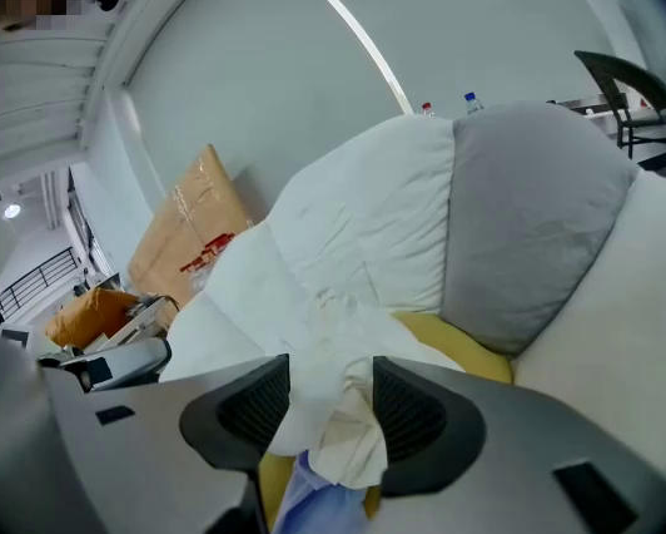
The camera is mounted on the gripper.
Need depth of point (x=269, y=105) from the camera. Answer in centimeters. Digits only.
83.2
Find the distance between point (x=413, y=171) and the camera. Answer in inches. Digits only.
10.4
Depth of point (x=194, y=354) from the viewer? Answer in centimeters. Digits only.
33.0
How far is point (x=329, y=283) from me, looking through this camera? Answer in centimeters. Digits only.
38.2
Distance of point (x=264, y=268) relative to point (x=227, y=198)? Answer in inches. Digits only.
28.3
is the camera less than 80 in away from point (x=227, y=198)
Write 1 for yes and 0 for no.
1
